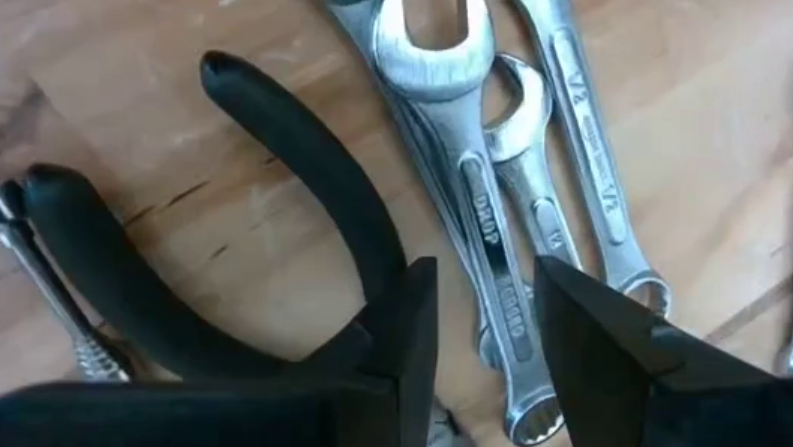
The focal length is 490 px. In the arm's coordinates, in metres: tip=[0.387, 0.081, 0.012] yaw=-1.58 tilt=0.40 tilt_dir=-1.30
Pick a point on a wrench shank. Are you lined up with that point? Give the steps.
Wrench shank: at (498, 294)
Going straight down, the gripper lands at: (467, 260)
Offset right in the picture ~ 0.009 m
Offset up in the picture ~ -0.011 m
Picture right, in the arm's axes = (cos(yaw), sin(yaw)) = (cos(-1.58), sin(-1.58)) = (-0.009, -1.000)
Picture up, in the arm's axes = (-sin(yaw), cos(yaw)) = (1.000, -0.009)
Move = offset right * picture right + offset up * picture up = 0.009 * (-0.009, -1.000) + (-0.011) * (1.000, -0.009) = (-0.011, -0.009) m
New position = tip + move = (0.387, 0.081) + (-0.011, -0.009) = (0.376, 0.072) m
Length of the move = sqrt((-0.011)**2 + (-0.009)**2) = 0.014 m
Lined up (within 0.02 m)? 0.014 < 0.02, so yes
